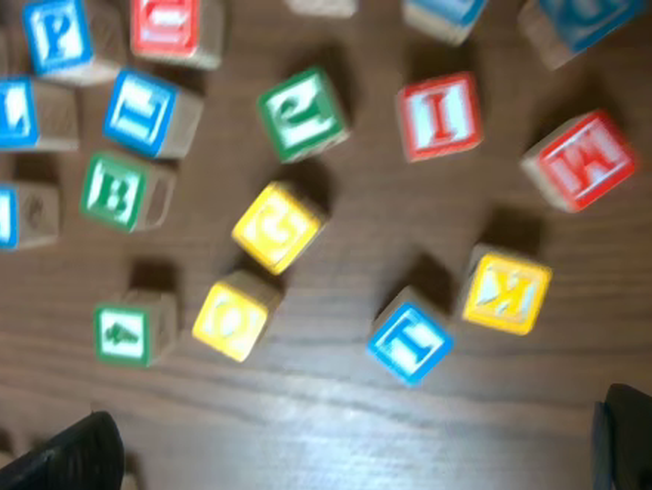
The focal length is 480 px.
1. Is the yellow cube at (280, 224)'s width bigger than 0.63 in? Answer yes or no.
Yes
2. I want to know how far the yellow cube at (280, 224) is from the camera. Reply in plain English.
Maybe 8.6 in.
